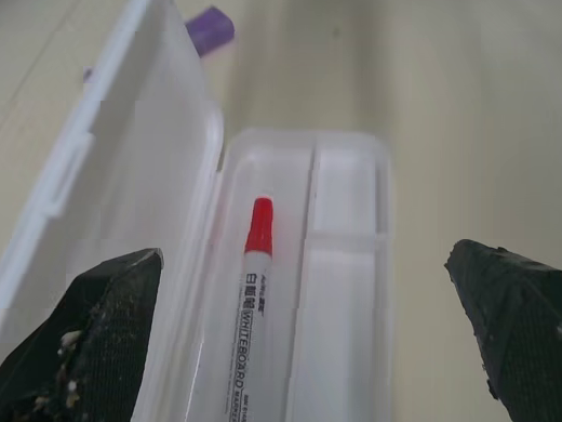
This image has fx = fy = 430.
The actual distance between the point at (510, 380) and the point at (225, 408) is close to 12.9 centimeters.
The point at (347, 265) sits deeper in the scene than the point at (225, 408), by 3.6 centimeters.
Between the point at (510, 380) and the point at (185, 99), the one that lies farther from the camera is the point at (185, 99).
Of the point at (82, 168) and the point at (375, 396), the more remote from the camera is the point at (375, 396).
From where the picture was taken, the point at (466, 65) is about 28.1 centimeters away.
The Euclidean distance from the point at (82, 168) to the point at (375, 396) measures 14.5 centimeters.
